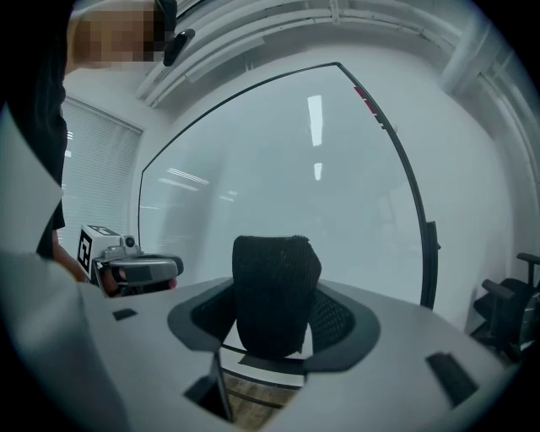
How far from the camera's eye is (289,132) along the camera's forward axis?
29.6 centimetres

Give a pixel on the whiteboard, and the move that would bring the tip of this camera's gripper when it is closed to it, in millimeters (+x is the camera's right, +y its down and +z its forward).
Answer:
[296, 169], offset (65, -162, 177)

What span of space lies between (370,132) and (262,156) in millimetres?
278

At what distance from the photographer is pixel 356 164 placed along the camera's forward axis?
0.779 ft

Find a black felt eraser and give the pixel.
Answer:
(272, 278)

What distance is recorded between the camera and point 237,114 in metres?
0.364

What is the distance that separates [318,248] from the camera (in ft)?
0.840

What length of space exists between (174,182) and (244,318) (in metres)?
0.577

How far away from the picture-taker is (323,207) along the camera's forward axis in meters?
0.258

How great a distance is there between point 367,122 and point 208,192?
48.0 centimetres

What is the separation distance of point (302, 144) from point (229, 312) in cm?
33.7

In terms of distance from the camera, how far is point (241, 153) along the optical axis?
340mm

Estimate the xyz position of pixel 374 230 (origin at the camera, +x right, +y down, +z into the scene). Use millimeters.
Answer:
(210, 31, 219)

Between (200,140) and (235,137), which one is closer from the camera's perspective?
(235,137)

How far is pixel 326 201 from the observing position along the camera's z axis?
25.7 cm

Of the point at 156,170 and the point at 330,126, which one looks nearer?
the point at 330,126

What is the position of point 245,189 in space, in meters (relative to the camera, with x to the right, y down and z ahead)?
(-0.067, -0.069, 0.325)

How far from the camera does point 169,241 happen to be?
433 mm

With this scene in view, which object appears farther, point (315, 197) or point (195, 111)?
point (195, 111)
